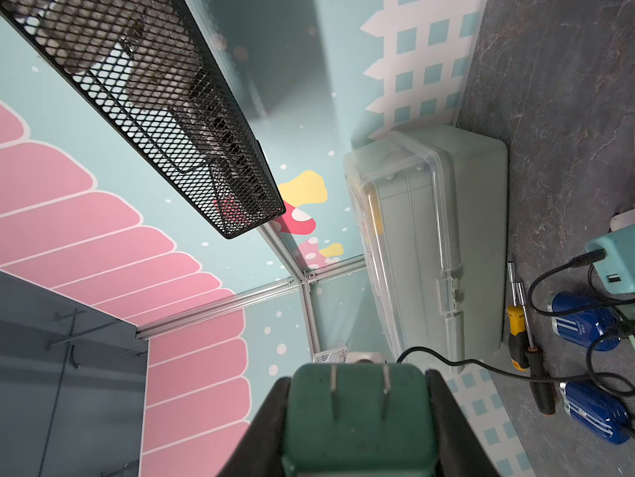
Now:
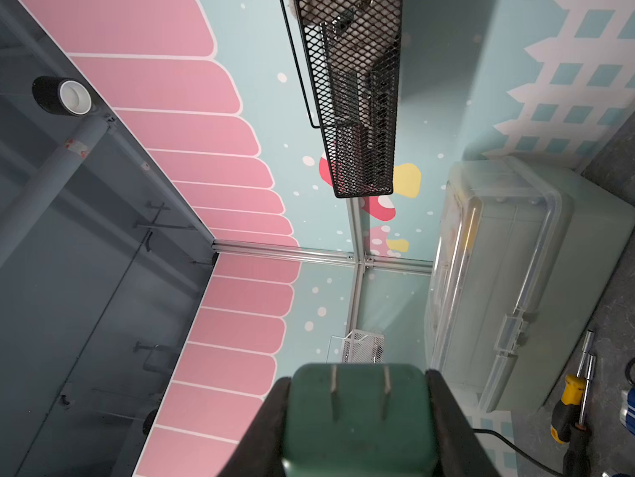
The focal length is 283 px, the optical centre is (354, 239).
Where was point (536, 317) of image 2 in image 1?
[462, 271]
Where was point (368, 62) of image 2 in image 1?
[179, 91]
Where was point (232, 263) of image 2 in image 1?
[167, 344]
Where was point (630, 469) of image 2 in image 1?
[578, 368]
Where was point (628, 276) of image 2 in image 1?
[519, 202]
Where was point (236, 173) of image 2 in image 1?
[126, 250]
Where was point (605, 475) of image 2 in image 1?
[562, 384]
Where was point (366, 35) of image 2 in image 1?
[159, 63]
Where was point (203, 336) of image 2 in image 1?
[157, 439]
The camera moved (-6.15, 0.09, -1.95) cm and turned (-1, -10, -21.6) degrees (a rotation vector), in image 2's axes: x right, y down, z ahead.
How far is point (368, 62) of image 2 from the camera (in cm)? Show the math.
Same point in image 1: (179, 91)
Lens distortion: small, but non-square pixels can throw off triangulation
Estimated depth ≈ 26.1 cm
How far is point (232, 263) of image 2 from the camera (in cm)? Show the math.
Same point in image 1: (167, 344)
Lens distortion: small, but non-square pixels can throw off triangulation
Estimated depth ≈ 101.6 cm
